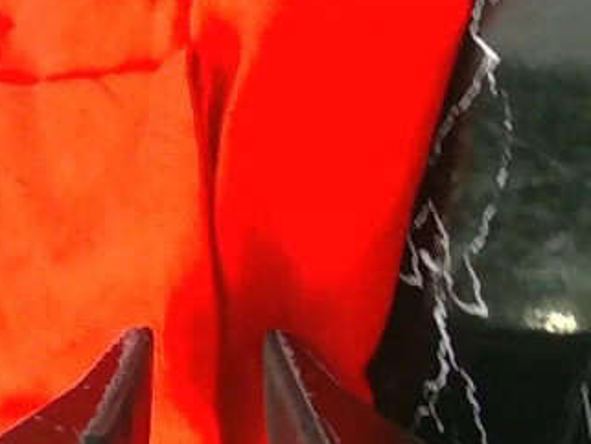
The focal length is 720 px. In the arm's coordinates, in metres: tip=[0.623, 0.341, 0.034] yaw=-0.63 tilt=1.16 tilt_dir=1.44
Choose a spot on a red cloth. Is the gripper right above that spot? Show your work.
Red cloth: pixel (144, 80)
Going straight down, the gripper lands at: (206, 343)
Offset right in the image: about -0.022 m
Offset up in the image: about 0.061 m
Image right, in the arm's axes = (cos(yaw), sin(yaw)) = (cos(-0.63), sin(-0.63)) = (0.808, -0.589)
Image up, in the arm's axes = (-sin(yaw), cos(yaw)) = (0.589, 0.808)
Move = offset right * image right + offset up * image up = -0.022 * (0.808, -0.589) + 0.061 * (0.589, 0.808) = (0.018, 0.062) m
Target = tip + move = (0.623, 0.341) + (0.018, 0.062) = (0.641, 0.403) m
Distance to move = sqrt(0.018^2 + 0.062^2) = 0.065 m
Lined up (within 0.02 m)? 0.065 >= 0.02, so no
